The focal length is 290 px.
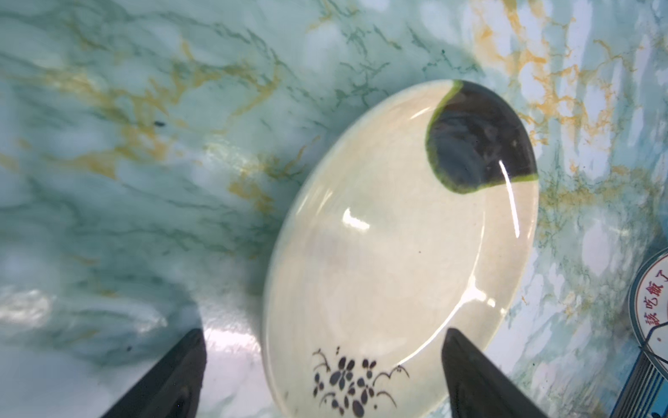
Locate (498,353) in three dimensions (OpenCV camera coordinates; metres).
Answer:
(0.122, 0.099, 0.231)

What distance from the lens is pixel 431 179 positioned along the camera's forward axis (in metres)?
0.133

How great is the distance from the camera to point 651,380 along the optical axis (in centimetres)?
52.4

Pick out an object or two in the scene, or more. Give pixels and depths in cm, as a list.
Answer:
- plate (382,261): 13.4 cm

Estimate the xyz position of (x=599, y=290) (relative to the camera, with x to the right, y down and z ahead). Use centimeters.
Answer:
(27.4, 7.7, 32.0)

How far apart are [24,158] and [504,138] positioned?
0.558ft

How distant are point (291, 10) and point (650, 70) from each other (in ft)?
1.051

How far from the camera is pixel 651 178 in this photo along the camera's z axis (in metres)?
0.317

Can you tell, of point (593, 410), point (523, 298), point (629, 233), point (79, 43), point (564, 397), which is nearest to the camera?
point (79, 43)

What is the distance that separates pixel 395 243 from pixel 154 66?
0.365 ft

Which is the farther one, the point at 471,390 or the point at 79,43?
the point at 471,390

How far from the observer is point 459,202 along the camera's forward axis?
148 millimetres

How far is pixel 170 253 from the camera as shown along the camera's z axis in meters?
0.087

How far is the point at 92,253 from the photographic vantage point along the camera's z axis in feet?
0.249

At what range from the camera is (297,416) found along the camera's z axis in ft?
0.361

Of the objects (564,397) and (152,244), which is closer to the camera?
(152,244)

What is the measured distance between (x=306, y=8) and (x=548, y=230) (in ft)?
0.739

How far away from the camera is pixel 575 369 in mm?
348
